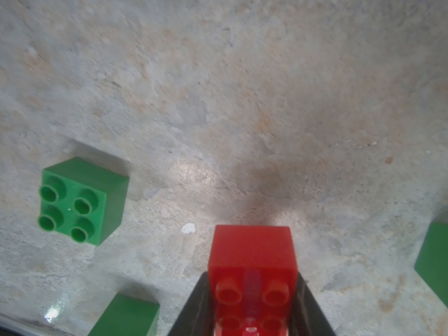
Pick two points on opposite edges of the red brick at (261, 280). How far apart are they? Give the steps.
Real size ≈ 3.2 cm
Edges: (209, 280), (296, 280)
Size in pixels = 296 − 209 = 87 px
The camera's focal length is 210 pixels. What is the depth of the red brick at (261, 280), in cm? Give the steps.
Distance = focal length × real size ÷ size in pixels = 210 × 3.2 ÷ 87 = 7.7 cm
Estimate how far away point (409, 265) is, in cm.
12.9
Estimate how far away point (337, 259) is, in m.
0.130
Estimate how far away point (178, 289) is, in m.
0.145
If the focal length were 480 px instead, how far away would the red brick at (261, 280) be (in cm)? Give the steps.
Distance = focal length × real size ÷ size in pixels = 480 × 3.2 ÷ 87 = 17.7 cm
